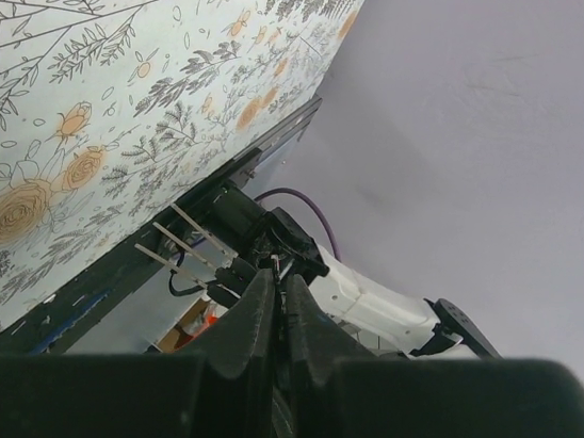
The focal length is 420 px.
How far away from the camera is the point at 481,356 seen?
0.508 m

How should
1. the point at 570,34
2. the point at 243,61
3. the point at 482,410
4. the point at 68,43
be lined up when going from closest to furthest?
the point at 482,410 < the point at 68,43 < the point at 243,61 < the point at 570,34

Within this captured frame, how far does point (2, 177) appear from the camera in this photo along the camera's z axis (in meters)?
0.180

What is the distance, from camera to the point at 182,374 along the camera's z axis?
1.26 inches

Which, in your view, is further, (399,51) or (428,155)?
(428,155)

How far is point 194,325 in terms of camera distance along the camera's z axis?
84.89 inches

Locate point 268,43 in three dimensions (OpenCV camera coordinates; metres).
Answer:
(-0.020, -0.146, 0.349)

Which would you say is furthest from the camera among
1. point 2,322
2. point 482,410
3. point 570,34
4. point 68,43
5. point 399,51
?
point 399,51

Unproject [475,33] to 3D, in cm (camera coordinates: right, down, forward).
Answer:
(23.4, -23.6, 53.8)

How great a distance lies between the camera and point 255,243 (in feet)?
1.525

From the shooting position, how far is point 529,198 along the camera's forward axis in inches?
24.53

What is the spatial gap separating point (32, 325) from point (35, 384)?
1.080 feet

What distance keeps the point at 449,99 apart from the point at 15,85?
1.837ft

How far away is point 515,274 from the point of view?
27.58 inches

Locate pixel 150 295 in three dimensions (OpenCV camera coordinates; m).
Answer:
(-0.192, 0.104, 0.562)

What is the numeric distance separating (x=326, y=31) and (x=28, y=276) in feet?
1.297

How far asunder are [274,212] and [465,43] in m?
0.340

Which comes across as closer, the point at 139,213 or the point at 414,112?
the point at 139,213

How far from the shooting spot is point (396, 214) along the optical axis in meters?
0.732

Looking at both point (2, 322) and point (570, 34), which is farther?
point (570, 34)

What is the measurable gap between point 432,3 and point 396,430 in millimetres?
612

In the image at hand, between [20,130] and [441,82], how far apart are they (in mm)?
546

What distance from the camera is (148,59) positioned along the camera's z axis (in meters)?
0.219
